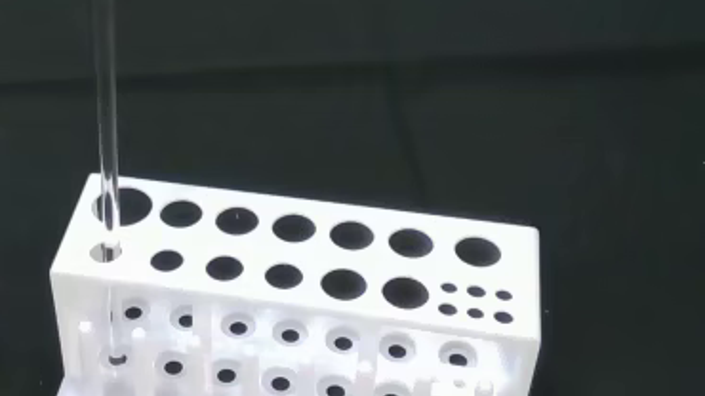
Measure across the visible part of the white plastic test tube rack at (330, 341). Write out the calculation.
Actual span ≈ 22.6 cm
Opposite edges: (53, 299), (532, 370)
Span in pixels = sqrt((532 - 53)^2 + (370 - 299)^2) = 484 px
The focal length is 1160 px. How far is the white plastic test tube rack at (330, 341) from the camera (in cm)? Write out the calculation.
Distance from the camera = focal length * actual span / span in pixels = 1160 * 22.6 / 484 = 54.2 cm
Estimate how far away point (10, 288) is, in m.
0.661
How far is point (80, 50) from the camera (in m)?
0.829
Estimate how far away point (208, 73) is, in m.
0.806
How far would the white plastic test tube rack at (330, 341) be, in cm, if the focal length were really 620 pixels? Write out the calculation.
Distance from the camera = focal length * actual span / span in pixels = 620 * 22.6 / 484 = 29.0 cm
